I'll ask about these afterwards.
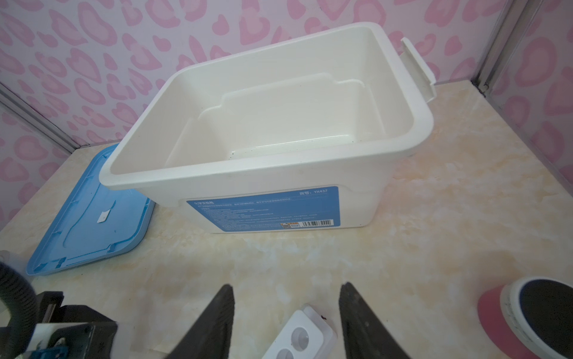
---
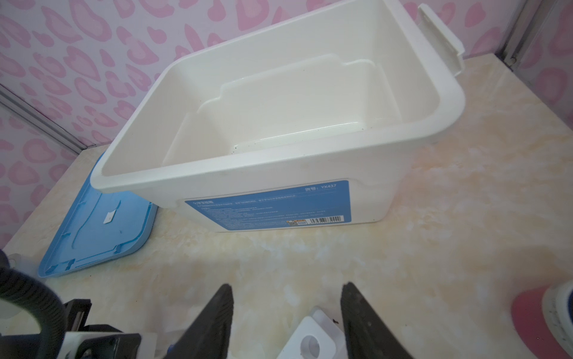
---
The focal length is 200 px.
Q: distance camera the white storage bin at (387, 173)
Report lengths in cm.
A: 16.6cm
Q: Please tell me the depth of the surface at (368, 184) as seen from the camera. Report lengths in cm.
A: 18.2cm
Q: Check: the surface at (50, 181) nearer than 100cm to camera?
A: yes
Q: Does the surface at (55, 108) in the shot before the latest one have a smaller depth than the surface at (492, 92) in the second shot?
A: no
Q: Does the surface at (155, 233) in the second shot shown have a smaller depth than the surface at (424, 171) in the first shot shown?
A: no
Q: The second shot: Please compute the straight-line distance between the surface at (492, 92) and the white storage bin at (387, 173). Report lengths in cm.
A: 32.1cm
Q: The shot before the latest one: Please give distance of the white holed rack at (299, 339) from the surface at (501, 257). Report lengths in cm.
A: 25.0cm
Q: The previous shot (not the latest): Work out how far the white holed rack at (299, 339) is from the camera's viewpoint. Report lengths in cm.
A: 19.6cm
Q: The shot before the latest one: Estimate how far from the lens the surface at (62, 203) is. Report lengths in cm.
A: 50.4cm
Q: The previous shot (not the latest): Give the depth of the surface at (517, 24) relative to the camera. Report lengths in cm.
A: 34.9cm
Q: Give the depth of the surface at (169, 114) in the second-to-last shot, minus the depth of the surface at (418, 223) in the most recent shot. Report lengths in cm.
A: 5.5cm
